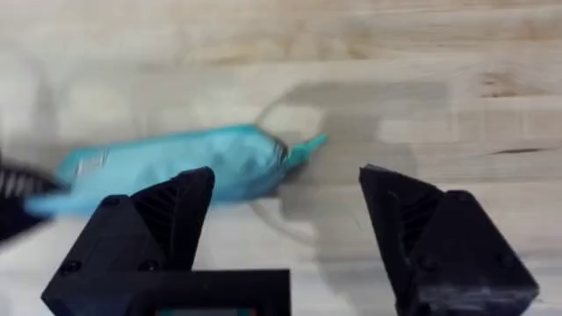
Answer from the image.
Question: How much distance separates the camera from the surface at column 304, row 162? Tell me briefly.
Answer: It's 0.353m away.

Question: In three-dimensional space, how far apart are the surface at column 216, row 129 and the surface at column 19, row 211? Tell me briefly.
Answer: Around 0.184m.

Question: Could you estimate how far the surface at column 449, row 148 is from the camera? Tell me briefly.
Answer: The depth is 0.347m.

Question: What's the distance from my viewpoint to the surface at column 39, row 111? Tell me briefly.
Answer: Somewhere near 0.356m.

